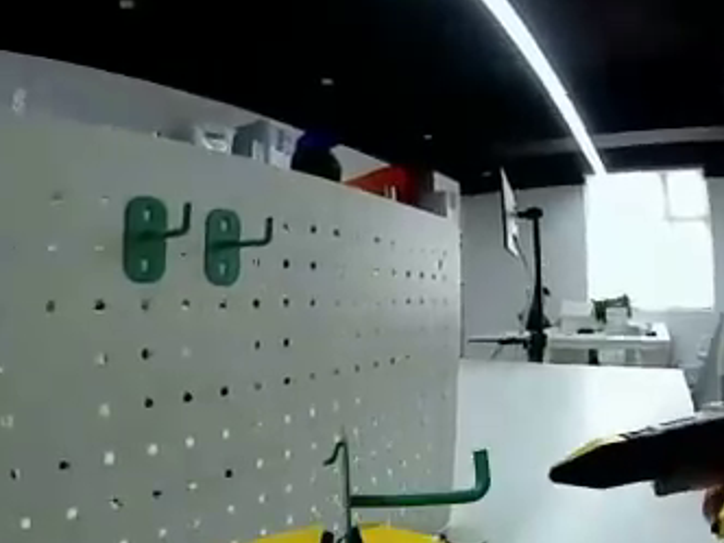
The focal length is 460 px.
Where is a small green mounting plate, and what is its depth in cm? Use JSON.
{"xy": [223, 225], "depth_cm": 26.3}
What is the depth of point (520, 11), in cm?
203.5
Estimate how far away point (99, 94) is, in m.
2.332
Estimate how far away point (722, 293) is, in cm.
392.6
